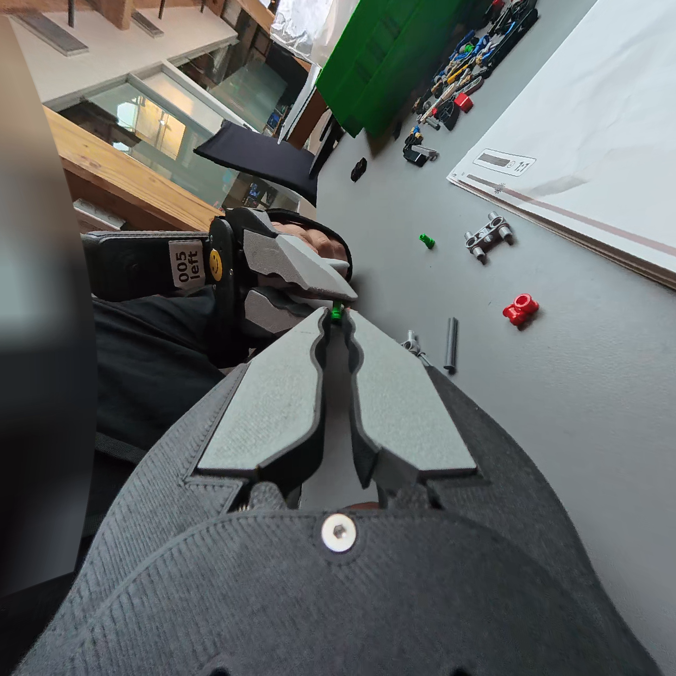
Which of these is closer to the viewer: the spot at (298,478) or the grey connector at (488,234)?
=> the spot at (298,478)
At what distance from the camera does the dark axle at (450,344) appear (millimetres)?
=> approximately 157 mm
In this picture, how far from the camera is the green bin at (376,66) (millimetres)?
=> approximately 331 mm
